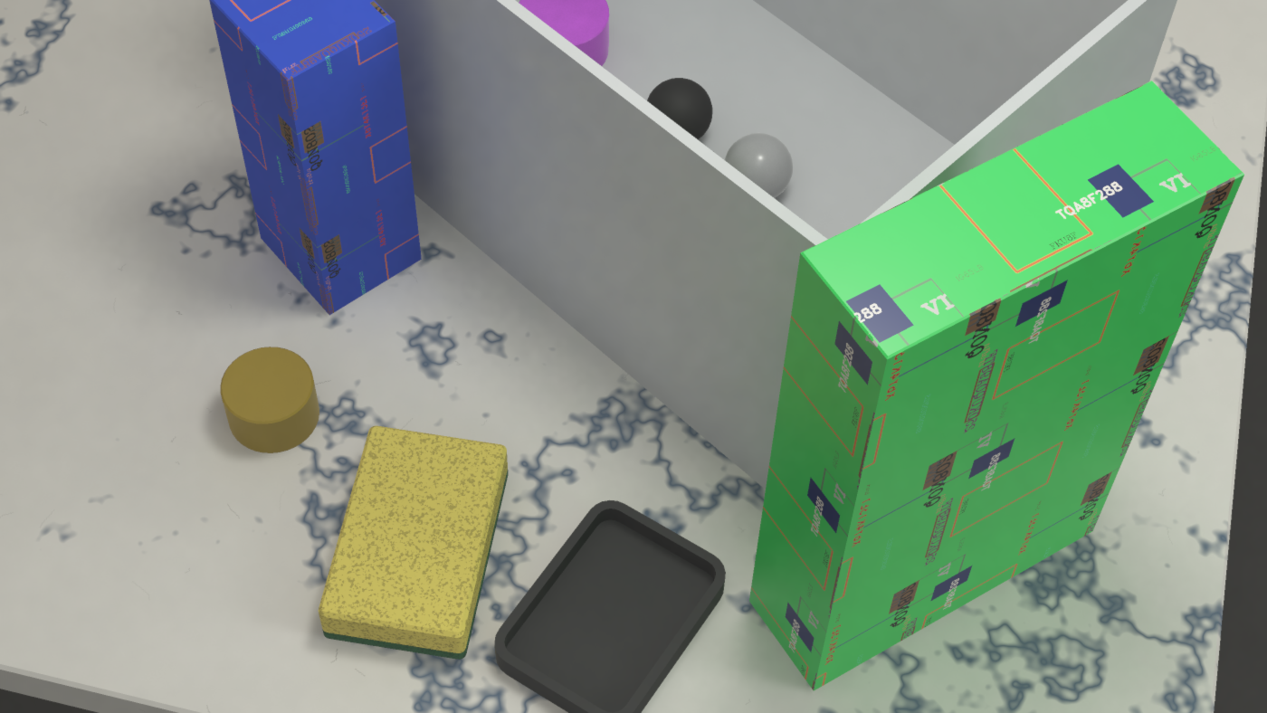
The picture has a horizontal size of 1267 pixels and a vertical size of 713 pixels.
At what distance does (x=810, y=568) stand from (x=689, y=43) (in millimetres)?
429

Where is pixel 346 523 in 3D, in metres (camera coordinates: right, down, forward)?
(-0.145, 0.084, 1.021)

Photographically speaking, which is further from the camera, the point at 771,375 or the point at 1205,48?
the point at 1205,48

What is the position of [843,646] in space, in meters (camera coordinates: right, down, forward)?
(0.101, 0.140, 0.977)

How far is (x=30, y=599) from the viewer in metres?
1.02

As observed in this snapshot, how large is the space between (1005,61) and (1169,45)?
0.19m

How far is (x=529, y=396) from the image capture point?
1.10 metres

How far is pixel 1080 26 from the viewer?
1.06 meters

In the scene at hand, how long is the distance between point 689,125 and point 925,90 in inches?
5.65

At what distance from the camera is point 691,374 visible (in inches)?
41.34

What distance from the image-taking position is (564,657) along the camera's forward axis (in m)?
1.01

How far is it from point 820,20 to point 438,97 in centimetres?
27.3

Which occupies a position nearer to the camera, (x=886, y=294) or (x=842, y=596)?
(x=886, y=294)

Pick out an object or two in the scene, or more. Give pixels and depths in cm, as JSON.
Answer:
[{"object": "sponge", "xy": [414, 543], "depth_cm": 101.5}]

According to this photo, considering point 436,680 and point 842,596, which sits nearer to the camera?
point 842,596

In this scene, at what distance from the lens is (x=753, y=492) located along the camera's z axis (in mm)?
1067

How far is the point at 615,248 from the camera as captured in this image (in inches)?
40.45

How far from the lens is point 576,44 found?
3.927 ft
